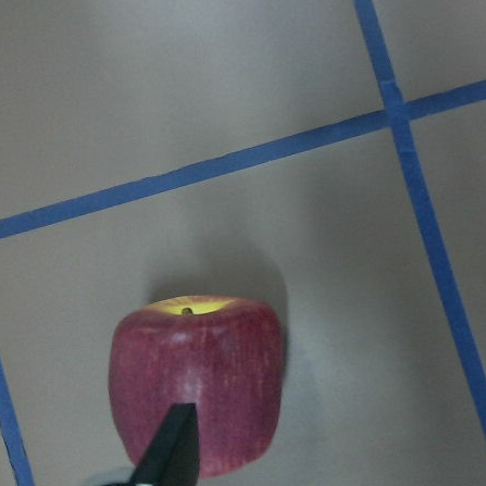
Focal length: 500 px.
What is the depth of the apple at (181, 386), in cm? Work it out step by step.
Actual span ≈ 7.1 cm
Opposite edges: (109, 386), (281, 386)
Apparent span = 281 − 109 = 172 px
Distance = focal length × actual span / apparent span = 500 × 7.1 / 172 = 20.6 cm
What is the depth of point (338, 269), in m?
0.255
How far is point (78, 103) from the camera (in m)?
0.258
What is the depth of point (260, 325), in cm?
21.4
